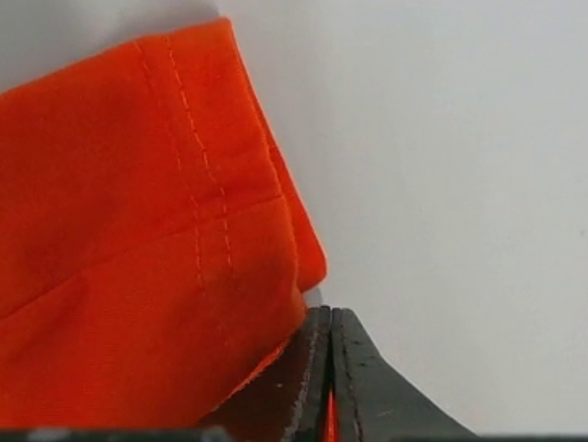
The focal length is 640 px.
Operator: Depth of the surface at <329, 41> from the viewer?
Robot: 0.13 meters
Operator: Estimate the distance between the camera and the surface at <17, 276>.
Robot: 0.12 meters
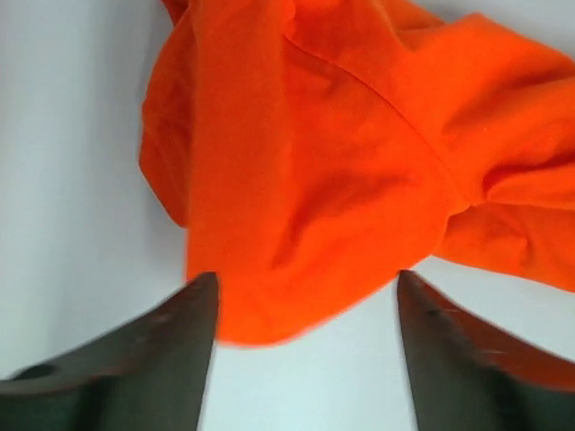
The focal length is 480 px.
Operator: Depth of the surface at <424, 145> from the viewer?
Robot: 0.24 meters
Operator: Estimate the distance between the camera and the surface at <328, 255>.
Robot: 0.23 meters
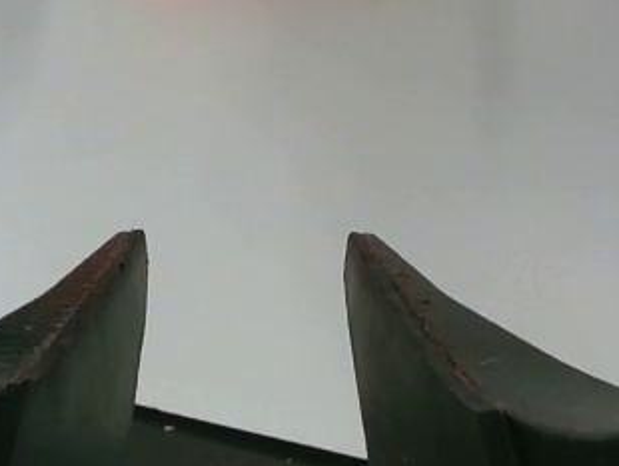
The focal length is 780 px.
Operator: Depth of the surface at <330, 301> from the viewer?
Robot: 0.38 meters
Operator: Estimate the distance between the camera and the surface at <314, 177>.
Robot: 0.36 meters
